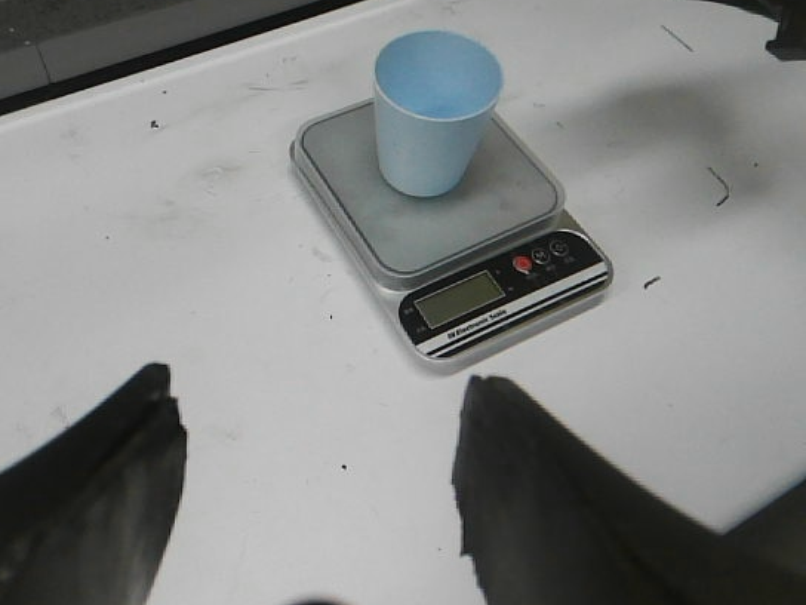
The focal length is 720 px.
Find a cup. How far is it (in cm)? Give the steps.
Location: (439, 79)
Edge pixels: (437, 31), (437, 194)
Apparent span = 194 - 31 = 163 px
Physical span ≈ 9.8 cm
Distance = focal length × physical span / apparent span = 720 × 9.8 / 163 = 43.3 cm
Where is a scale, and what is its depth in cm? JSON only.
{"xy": [474, 267], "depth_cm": 45.6}
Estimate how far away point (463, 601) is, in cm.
36.6
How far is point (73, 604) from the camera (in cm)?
7.7
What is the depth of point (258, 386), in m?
0.431
